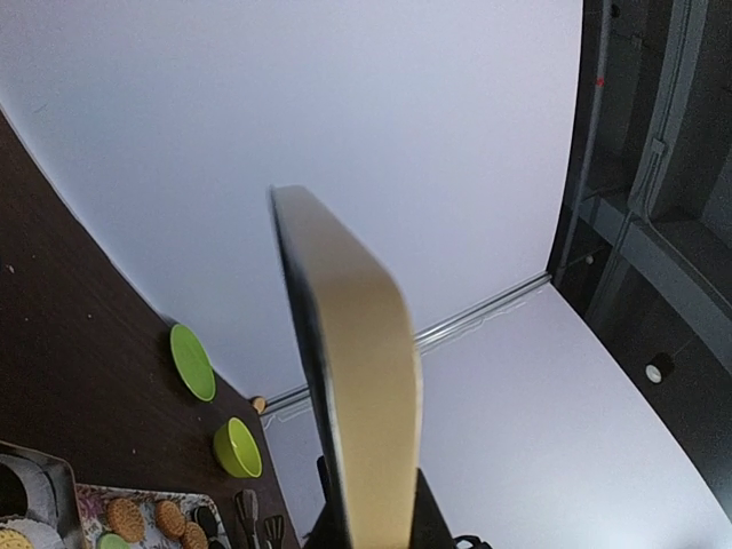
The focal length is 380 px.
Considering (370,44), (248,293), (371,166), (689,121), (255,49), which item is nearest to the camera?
(255,49)

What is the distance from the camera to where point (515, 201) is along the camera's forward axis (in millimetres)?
848

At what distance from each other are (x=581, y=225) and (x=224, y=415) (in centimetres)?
276.4

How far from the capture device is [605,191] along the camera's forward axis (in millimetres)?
2420

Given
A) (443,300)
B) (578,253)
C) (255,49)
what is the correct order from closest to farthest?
(255,49), (443,300), (578,253)

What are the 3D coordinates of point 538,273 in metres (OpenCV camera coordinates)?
(0.503, -0.039, 1.123)

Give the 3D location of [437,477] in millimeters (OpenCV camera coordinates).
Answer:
(146, 453, 829)

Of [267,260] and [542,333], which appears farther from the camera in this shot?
[542,333]

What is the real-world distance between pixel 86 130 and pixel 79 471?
42.2 centimetres

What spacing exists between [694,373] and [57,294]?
3.434 metres

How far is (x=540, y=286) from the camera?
3.610 feet

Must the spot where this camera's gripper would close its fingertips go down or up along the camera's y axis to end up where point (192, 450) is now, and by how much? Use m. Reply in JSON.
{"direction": "down", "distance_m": 0.203}

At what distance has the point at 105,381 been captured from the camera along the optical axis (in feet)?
1.248

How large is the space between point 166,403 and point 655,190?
2687 millimetres

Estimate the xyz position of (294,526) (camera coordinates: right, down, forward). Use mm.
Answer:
(-199, 585, 800)

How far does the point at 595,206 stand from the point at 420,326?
2.158 metres

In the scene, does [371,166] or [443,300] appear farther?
[443,300]

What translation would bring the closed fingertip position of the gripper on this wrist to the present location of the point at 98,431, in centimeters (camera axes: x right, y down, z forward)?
(-30.4, 10.6, 23.2)

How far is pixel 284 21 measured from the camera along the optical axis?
0.414 metres

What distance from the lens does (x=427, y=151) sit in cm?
65.8

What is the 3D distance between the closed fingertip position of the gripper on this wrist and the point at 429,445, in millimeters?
872

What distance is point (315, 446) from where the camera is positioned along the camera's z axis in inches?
36.95

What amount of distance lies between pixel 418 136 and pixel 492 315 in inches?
24.65

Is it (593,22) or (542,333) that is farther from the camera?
(593,22)

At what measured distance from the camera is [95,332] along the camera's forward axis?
399 mm

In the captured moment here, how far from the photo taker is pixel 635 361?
2.732 metres

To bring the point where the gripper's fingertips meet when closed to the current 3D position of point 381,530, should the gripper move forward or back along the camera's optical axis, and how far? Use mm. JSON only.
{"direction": "back", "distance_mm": 34}
